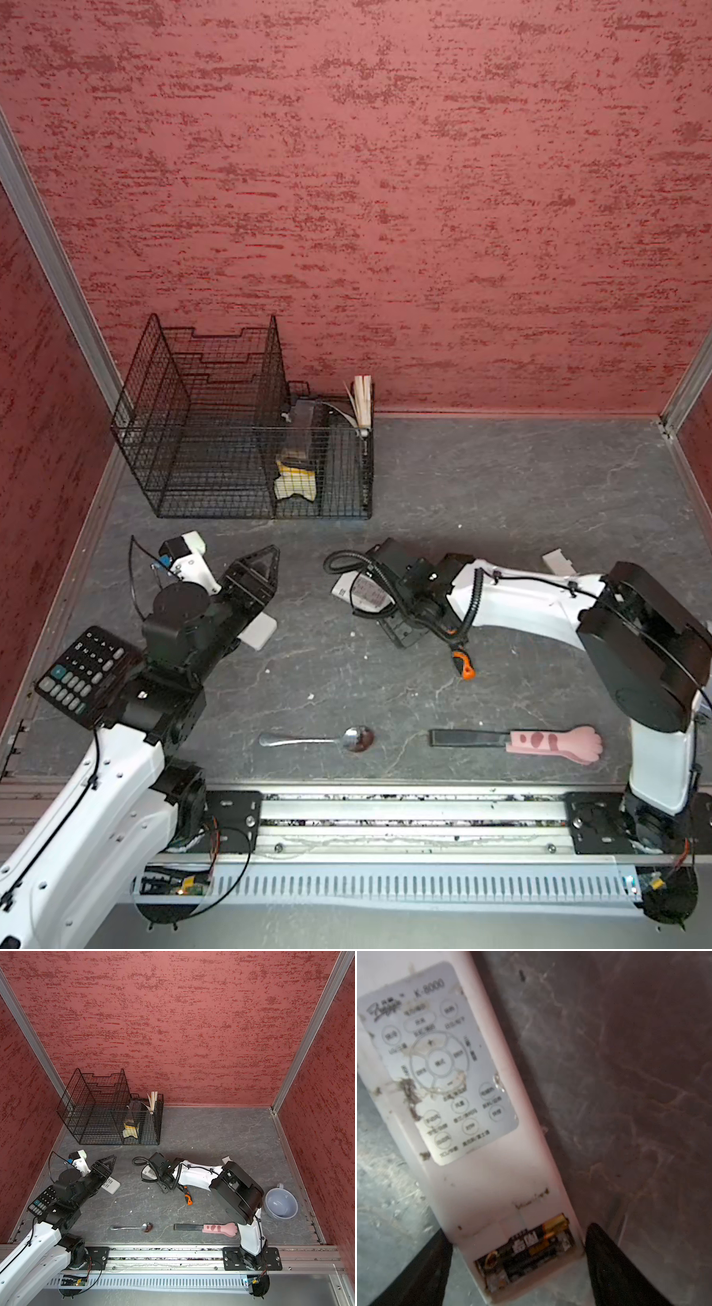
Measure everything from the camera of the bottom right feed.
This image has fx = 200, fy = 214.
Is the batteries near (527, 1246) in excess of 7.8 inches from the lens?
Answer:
no
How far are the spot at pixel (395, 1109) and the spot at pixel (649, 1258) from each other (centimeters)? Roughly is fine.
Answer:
15 centimeters
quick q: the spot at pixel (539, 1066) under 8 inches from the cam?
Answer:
yes
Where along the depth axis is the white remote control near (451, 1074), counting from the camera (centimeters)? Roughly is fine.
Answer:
7 centimeters
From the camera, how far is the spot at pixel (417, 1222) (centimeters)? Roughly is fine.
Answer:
9 centimeters
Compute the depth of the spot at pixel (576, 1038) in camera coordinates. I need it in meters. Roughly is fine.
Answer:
0.09 meters
